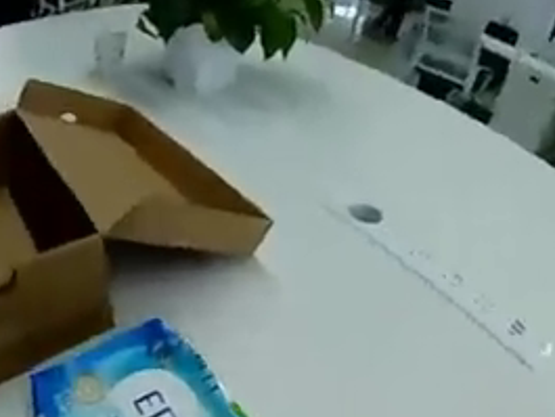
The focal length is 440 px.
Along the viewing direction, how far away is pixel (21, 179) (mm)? 443 millimetres
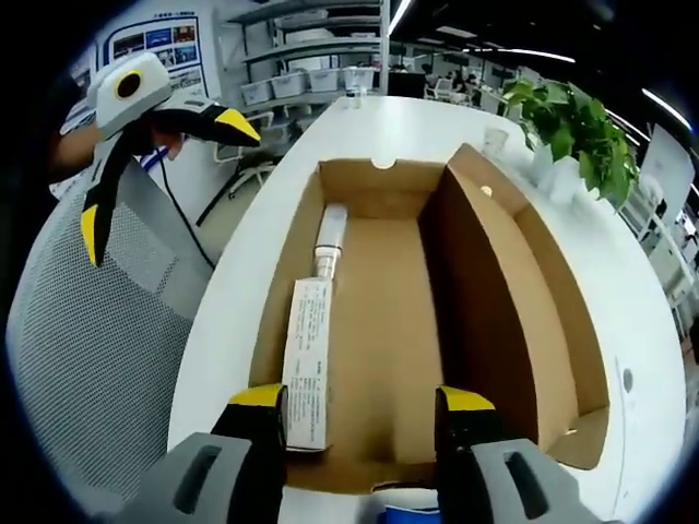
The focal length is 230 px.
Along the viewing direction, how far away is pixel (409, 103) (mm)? 942 millimetres
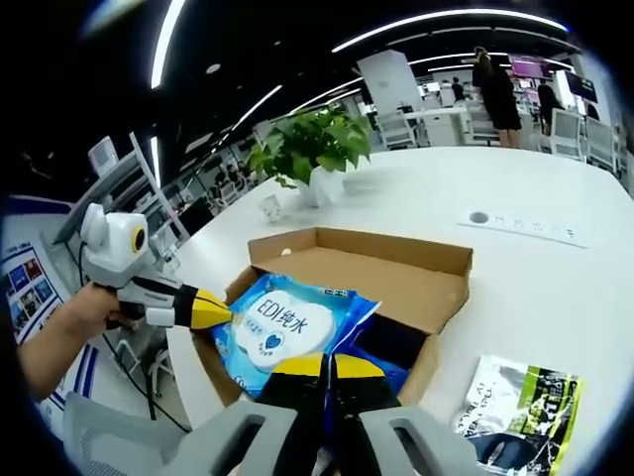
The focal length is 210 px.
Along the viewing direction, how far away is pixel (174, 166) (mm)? 4469 millimetres
